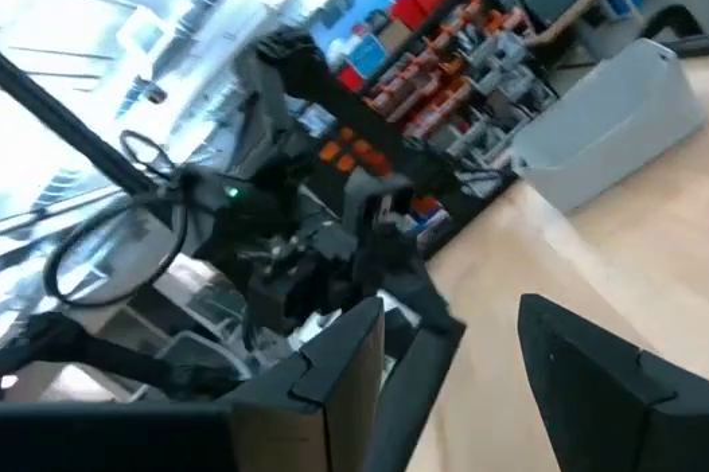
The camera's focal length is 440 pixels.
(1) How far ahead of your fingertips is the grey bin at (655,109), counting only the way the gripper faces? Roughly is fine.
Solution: 35 centimetres.
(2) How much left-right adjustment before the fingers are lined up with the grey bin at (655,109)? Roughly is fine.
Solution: 24 centimetres to the right.
